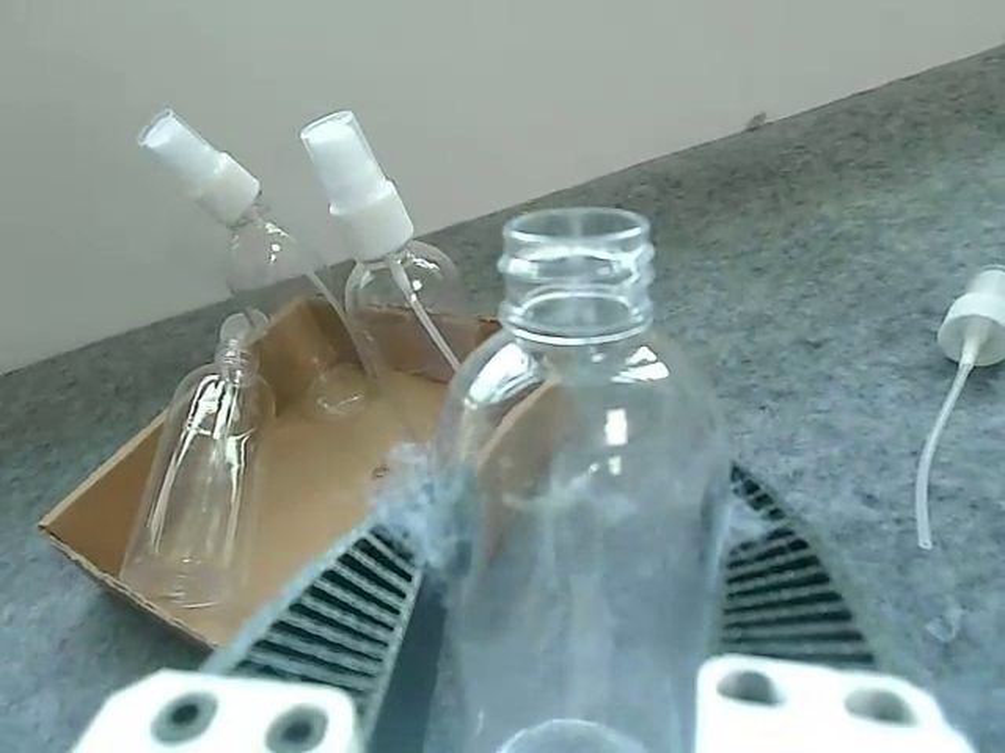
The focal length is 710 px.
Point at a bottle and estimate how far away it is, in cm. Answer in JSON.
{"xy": [193, 529], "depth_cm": 28.4}
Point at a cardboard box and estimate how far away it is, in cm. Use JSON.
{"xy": [322, 461], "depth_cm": 31.2}
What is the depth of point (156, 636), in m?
0.27
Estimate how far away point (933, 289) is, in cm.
29.8
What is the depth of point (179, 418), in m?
0.29
